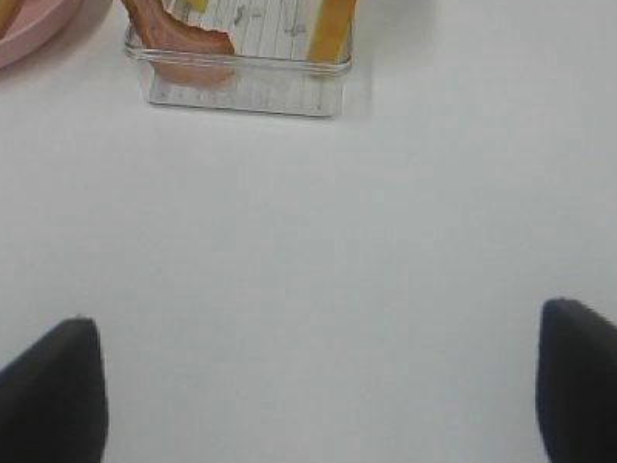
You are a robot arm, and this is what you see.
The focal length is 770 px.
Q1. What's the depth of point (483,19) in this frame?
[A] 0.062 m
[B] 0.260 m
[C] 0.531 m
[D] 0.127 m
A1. C

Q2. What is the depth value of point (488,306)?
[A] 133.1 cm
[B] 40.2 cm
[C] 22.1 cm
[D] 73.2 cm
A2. B

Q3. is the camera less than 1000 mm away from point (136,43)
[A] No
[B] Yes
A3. B

